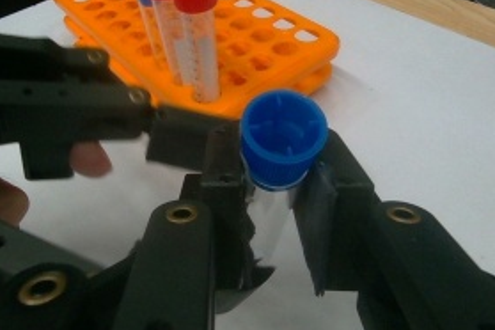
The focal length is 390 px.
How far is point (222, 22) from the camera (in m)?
0.291
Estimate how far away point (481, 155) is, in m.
0.247
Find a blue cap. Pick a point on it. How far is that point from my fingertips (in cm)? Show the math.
Where the fingertips would meet: at (262, 156), depth ≈ 11.2 cm
Blue cap: at (282, 123), depth ≈ 9.1 cm
Forward = object depth − fingertip depth = 9.1 − 11.2 = -2.1 cm
Right of the fingertips ≈ 0.3 cm
Down from the fingertips ≈ -0.9 cm
Total distance = √(forward² + right² + down²) = √((-2.1)² + 0.3² + (-0.9)²) = 2.3 cm
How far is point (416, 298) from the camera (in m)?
0.052
